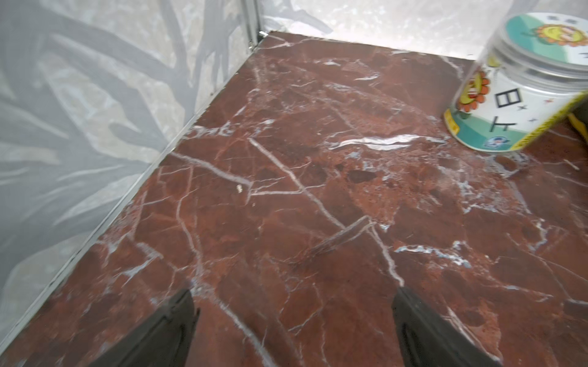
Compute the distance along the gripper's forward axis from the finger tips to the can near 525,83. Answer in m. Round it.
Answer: 0.11 m
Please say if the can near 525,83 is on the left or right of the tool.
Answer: right
